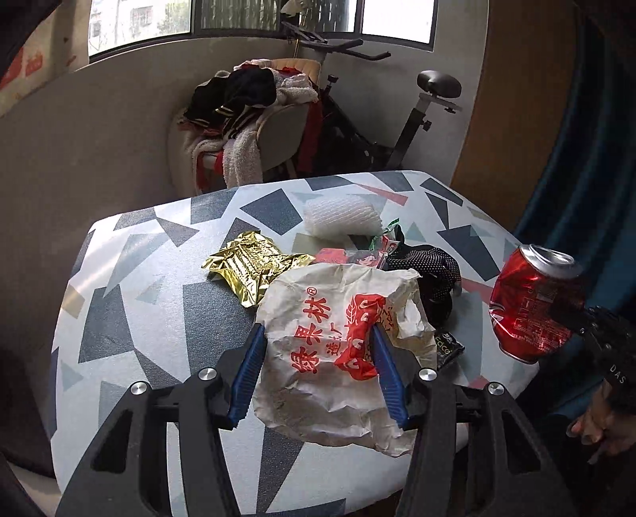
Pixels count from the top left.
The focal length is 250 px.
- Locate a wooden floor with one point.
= not visible
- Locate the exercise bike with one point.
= (x=410, y=129)
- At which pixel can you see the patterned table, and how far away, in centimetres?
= (x=139, y=318), 26.6 centimeters
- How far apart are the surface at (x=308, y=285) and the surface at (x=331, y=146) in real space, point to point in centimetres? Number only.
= 122.2
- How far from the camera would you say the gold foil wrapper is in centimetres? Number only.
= 31.4
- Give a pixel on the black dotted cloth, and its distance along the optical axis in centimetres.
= (x=433, y=271), 28.5 centimeters
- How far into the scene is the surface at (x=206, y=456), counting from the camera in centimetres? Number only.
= 4.2
